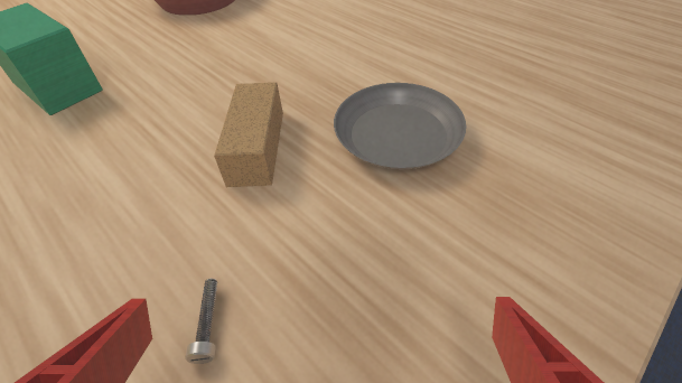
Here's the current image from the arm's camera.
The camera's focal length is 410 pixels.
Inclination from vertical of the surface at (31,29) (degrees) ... 90 deg
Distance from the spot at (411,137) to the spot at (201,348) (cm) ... 16.7 cm
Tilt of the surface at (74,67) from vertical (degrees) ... 0 deg
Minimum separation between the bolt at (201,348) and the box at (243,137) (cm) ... 6.3 cm
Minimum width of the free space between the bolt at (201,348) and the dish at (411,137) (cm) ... 9.9 cm
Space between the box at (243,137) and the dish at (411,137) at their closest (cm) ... 3.7 cm
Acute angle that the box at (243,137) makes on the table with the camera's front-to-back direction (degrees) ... 4 deg
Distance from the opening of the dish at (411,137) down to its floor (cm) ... 1.1 cm
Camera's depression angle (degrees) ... 49 deg
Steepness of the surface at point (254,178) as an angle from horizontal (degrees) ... 90 deg
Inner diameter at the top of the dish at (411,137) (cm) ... 8.2 cm
